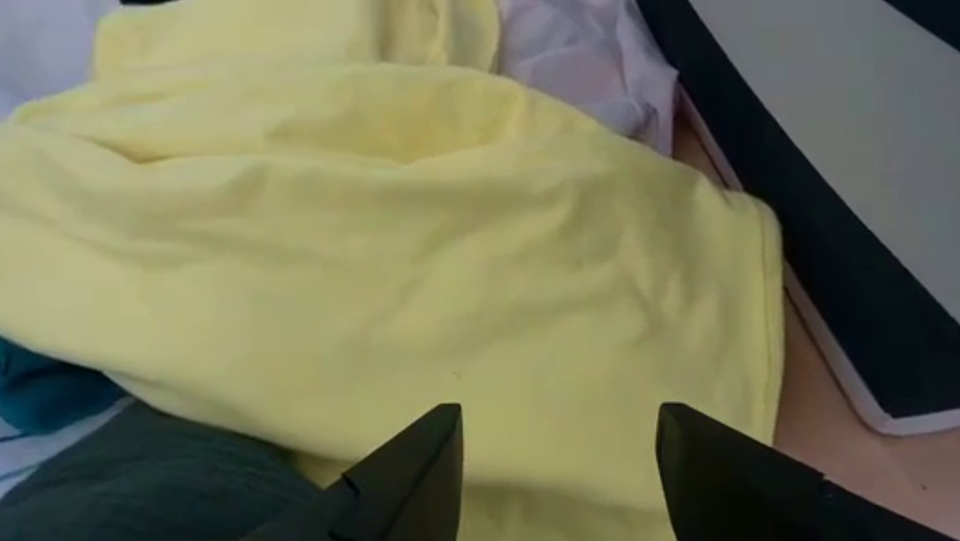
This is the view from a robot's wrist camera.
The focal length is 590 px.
<question>Comparing the white garment at pixel x=581, y=53 with the yellow garment at pixel x=304, y=227, which one lies closer to the fingertips of the gripper?
A. the white garment B. the yellow garment</question>
<answer>B.</answer>
<question>To avoid the grey garment at pixel x=163, y=480, does the gripper need to move down or up in the image?
A. up B. down</question>
<answer>A.</answer>
<question>Select left or right: which side of the grey garment at pixel x=163, y=480 is the hand on in the photo?
A. right B. left</question>
<answer>A.</answer>
